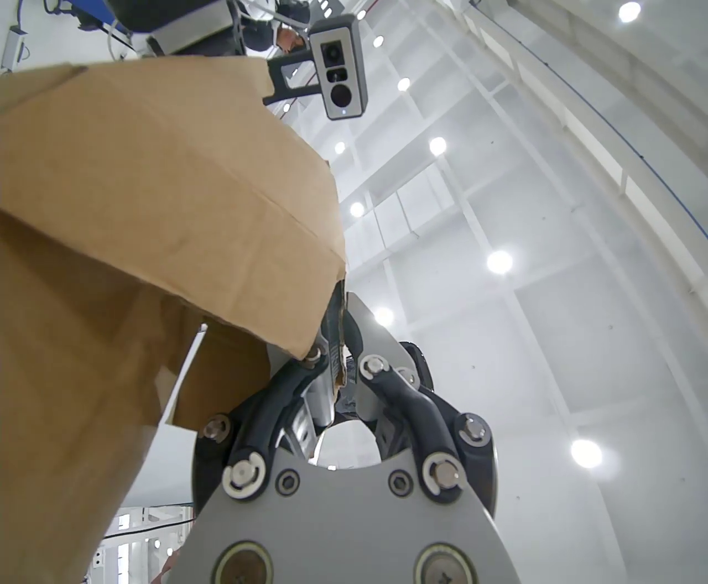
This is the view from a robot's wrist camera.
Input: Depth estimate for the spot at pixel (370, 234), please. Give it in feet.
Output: 21.2
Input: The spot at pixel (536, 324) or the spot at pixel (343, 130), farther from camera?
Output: spot at pixel (343, 130)
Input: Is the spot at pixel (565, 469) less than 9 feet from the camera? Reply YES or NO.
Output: NO
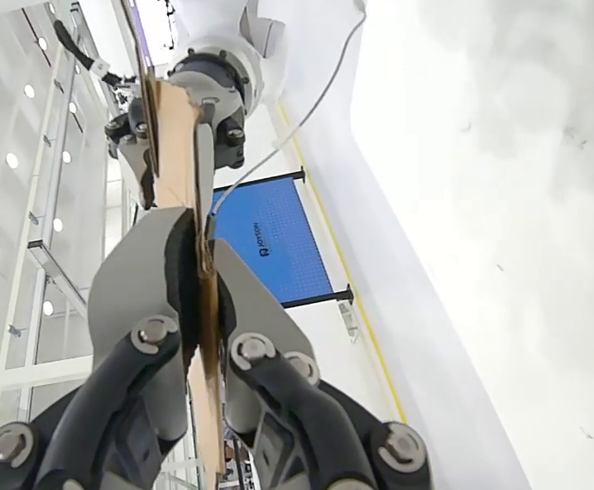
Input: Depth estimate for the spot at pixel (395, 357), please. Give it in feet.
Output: 8.6
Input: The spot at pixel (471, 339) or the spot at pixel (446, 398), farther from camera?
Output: spot at pixel (446, 398)
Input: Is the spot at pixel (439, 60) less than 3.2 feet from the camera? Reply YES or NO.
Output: YES
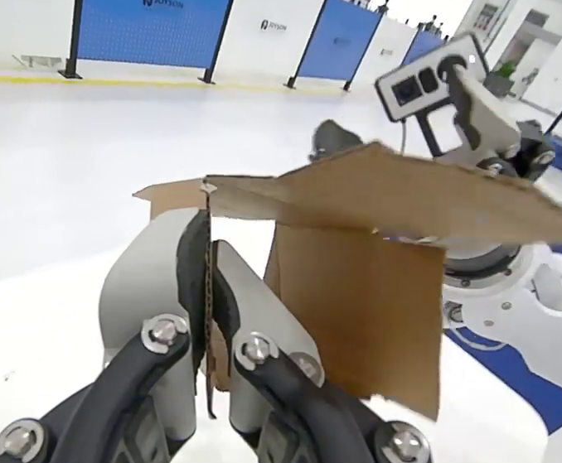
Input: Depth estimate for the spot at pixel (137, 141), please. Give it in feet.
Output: 7.5
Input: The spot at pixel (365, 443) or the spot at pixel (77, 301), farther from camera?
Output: spot at pixel (77, 301)
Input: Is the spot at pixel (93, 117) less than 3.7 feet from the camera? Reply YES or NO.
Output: NO
